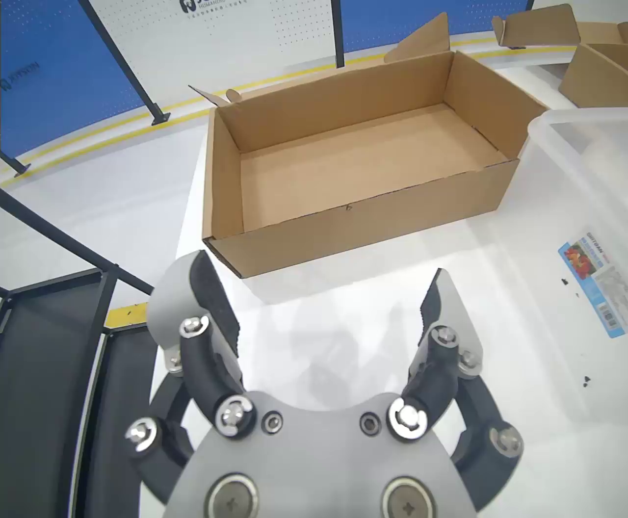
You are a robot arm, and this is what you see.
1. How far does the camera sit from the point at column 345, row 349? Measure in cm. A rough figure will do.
I'd say 18 centimetres.
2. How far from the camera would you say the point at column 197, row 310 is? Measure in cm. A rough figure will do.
Roughly 9 centimetres from the viewpoint.
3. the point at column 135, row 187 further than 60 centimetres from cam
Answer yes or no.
Yes.
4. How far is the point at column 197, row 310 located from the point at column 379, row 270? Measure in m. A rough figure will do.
Looks like 0.16 metres.
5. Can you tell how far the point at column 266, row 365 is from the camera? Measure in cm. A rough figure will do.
19 centimetres, roughly.
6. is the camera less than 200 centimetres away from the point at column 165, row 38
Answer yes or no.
Yes.
